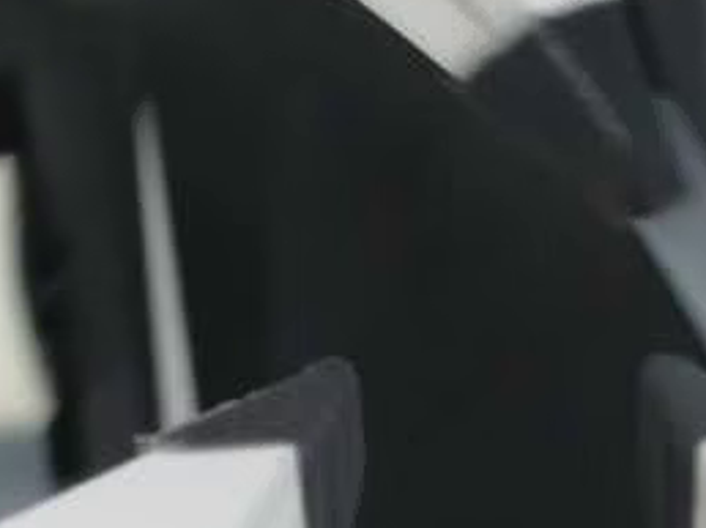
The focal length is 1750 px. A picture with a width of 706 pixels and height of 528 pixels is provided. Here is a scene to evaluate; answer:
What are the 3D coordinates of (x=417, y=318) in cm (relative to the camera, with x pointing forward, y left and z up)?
(38.5, -1.4, -1.2)

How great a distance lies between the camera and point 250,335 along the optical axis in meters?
0.385

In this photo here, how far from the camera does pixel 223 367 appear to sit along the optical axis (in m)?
0.384

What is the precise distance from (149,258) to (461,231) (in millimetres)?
68

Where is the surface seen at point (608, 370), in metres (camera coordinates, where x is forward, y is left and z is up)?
(0.382, -0.056, -0.023)

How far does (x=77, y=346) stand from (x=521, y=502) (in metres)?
0.102

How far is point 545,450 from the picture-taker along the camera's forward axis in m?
0.380

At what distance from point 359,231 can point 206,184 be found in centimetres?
3.5

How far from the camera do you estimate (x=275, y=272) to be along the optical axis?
386 millimetres

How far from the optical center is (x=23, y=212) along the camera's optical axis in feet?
1.142

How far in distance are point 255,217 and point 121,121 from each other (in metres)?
0.038

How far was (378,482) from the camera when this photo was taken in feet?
1.245

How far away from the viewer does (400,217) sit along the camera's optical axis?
0.388 meters

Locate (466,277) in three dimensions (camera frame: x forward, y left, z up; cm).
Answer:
(38.6, -2.5, -0.3)

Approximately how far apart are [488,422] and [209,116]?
91mm

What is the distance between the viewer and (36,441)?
33.9 cm

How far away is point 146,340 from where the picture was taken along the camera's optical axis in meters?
0.357

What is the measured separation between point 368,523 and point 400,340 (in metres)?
0.041
